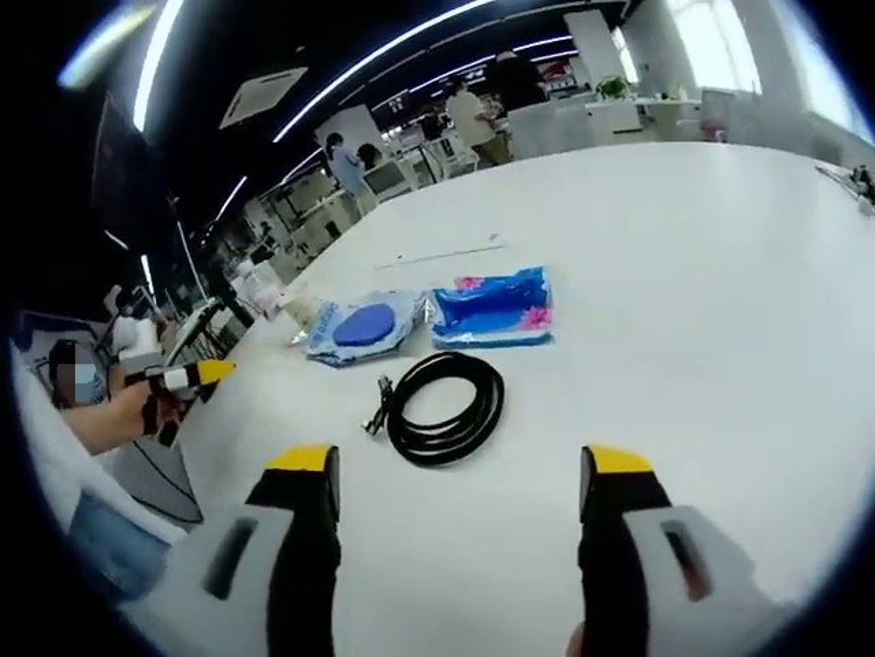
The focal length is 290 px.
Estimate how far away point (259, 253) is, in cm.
427.2
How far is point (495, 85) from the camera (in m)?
1.90
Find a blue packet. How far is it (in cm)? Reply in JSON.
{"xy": [492, 310], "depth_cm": 30.2}
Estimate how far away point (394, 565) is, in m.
0.15
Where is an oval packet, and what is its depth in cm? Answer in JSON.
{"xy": [362, 329], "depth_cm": 38.2}
